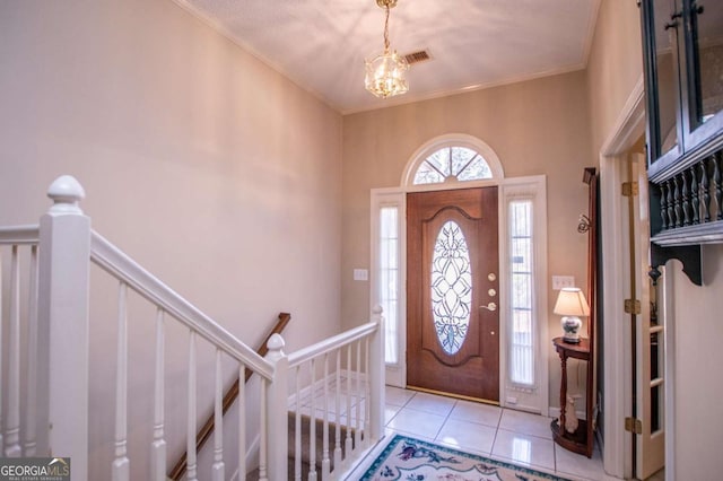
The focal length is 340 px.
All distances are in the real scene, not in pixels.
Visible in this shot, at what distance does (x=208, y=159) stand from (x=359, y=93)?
1.88 meters

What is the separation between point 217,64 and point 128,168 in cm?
111

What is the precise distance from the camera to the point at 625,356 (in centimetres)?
217

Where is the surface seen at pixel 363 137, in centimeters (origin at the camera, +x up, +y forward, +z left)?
(123, 404, -2)

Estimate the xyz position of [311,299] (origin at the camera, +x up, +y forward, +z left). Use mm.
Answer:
(-626, 3592, 531)

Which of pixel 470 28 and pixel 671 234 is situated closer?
pixel 671 234

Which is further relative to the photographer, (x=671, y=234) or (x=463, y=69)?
(x=463, y=69)

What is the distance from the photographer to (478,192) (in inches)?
135

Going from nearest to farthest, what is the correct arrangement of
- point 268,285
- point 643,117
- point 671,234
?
point 671,234 → point 643,117 → point 268,285

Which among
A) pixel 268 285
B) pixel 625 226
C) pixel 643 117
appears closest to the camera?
pixel 643 117

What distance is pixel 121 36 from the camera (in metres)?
1.99

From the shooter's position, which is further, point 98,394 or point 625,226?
point 625,226

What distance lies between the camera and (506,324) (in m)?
3.26

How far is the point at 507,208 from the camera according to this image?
3295 mm

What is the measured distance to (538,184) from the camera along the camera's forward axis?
3170mm

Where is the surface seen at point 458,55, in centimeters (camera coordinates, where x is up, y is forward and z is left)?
(160, 294, -83)

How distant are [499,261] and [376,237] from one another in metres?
1.32

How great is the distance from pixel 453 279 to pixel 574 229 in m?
1.17

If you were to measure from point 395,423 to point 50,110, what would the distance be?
315 cm

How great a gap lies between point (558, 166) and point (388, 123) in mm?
1816

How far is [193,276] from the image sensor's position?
94.2 inches

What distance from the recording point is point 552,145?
10.3ft

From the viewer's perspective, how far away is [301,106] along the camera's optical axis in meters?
3.49
